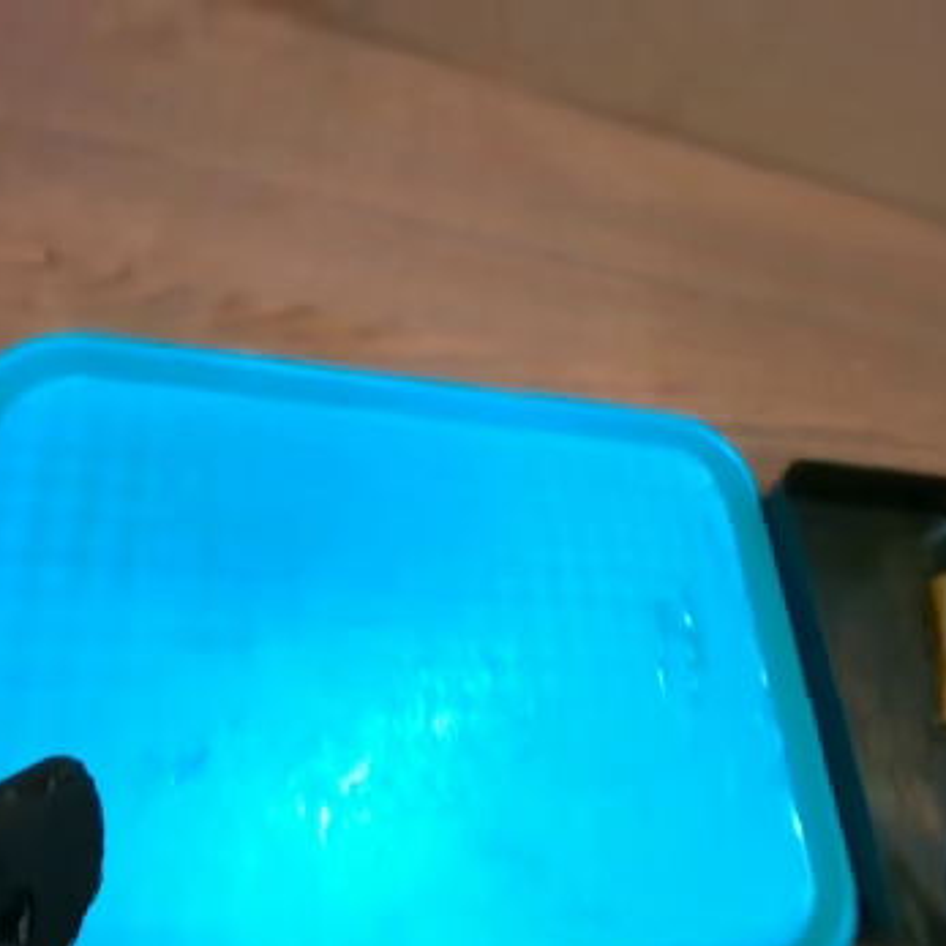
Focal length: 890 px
**Question:** What's the left-right separation from the fingertips to the tray near 374,603?
**Answer:** left 2.8 in

**Question:** How much approach distance remains between the fingertips and the tray near 374,603?
**Answer:** 11.0 in

